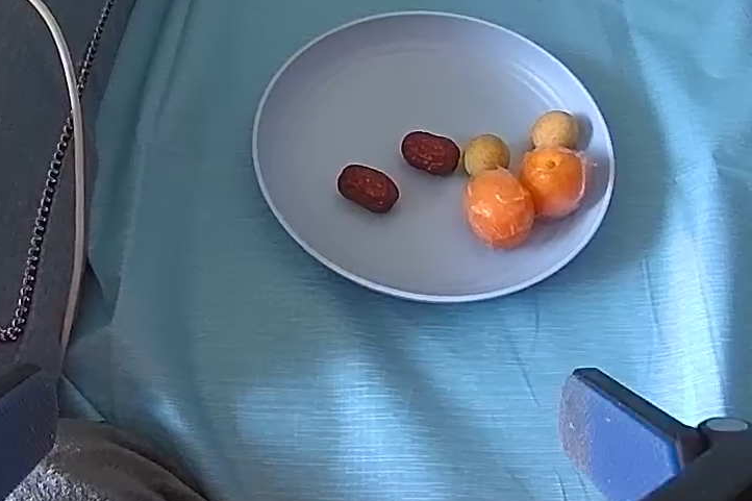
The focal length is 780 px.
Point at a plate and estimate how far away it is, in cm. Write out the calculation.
Pixel: (373, 80)
Edges: (253, 157), (612, 157)
Size in pixels = 612 - 253 = 359 px
Real size: about 19.8 cm
Depth = focal length * real size / size in pixels = 780 * 19.8 / 359 = 43.0 cm
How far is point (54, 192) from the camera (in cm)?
37.6
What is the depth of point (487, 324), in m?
0.379
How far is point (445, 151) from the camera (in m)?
0.418
